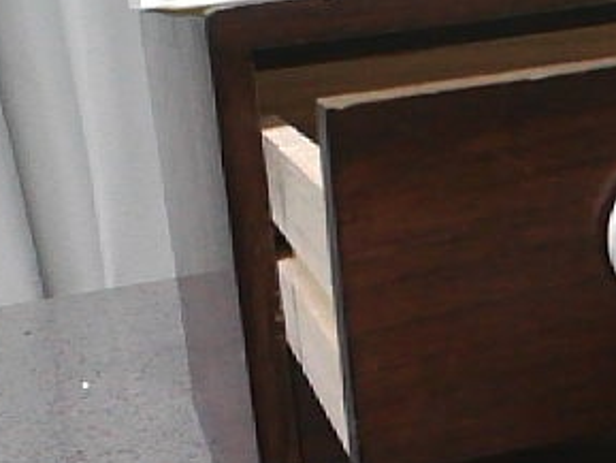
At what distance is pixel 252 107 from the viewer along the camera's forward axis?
0.952 feet

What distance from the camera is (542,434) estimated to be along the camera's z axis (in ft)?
0.75

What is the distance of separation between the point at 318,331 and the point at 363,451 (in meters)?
0.04

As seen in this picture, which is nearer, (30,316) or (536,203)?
(536,203)

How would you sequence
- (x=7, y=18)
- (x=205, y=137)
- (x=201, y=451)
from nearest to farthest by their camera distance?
1. (x=205, y=137)
2. (x=201, y=451)
3. (x=7, y=18)

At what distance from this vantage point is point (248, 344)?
1.020ft

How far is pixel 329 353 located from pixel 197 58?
0.382ft

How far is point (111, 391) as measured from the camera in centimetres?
63.0

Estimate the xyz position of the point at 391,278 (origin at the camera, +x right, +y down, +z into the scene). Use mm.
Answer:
(17, 10, 214)

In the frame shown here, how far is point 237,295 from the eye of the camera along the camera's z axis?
311mm

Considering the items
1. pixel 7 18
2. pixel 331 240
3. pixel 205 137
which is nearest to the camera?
pixel 331 240

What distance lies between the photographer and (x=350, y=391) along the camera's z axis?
219mm

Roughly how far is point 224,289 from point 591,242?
0.487 feet

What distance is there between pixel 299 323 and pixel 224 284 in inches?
2.50

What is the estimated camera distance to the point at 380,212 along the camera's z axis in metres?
0.21

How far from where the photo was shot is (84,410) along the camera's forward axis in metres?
0.60

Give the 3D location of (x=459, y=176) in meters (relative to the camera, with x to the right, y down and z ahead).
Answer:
(0.031, -0.011, 0.212)

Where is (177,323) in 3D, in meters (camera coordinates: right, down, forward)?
(-0.091, 0.064, 0.735)

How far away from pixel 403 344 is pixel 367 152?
0.04 meters

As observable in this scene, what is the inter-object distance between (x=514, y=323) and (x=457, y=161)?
0.04 m

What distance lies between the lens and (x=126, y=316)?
0.77m

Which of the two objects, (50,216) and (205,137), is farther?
(50,216)
